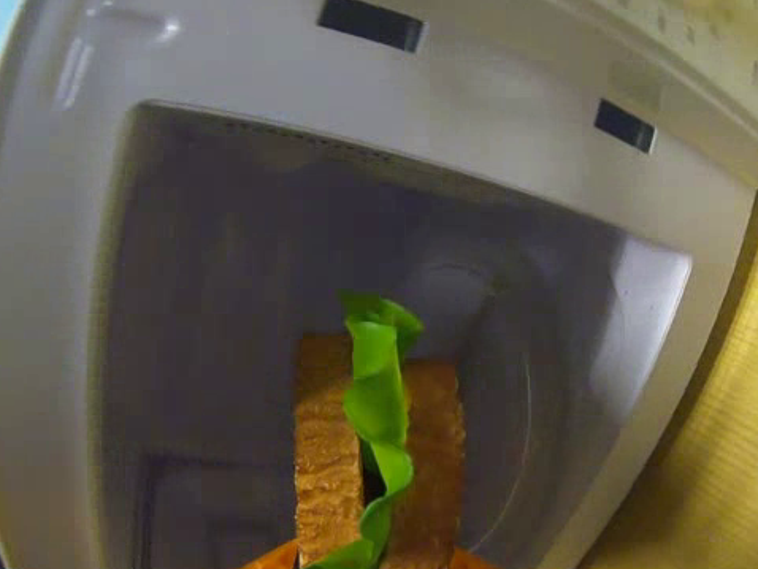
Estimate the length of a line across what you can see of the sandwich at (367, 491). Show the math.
Real size ≈ 3.8 cm
Edge pixels: (296, 489), (462, 495)
Size in the image = sqrt((462 - 296)^2 + (495 - 489)^2) = 166 px
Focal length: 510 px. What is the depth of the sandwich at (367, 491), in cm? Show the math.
Distance = focal length * real size / size in the image = 510 * 3.8 / 166 = 11.7 cm
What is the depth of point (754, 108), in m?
0.090
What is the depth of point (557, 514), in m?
0.186
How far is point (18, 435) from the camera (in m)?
0.100
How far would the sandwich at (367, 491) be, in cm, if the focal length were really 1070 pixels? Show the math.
Distance = focal length * real size / size in the image = 1070 * 3.8 / 166 = 24.5 cm
